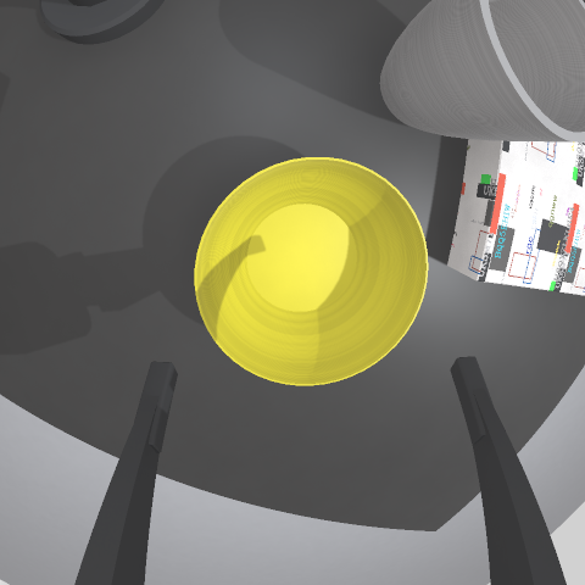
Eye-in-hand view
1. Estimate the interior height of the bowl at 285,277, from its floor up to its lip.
Roughly 1.9 inches
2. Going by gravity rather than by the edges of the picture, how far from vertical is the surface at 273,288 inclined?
Roughly 90 deg
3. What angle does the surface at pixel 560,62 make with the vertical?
Roughly 1 deg
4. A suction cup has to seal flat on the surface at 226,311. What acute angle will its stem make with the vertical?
Roughly 63 deg
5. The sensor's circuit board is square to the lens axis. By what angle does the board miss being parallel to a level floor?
Roughly 21 deg
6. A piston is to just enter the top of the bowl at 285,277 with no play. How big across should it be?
Roughly 4.7 inches
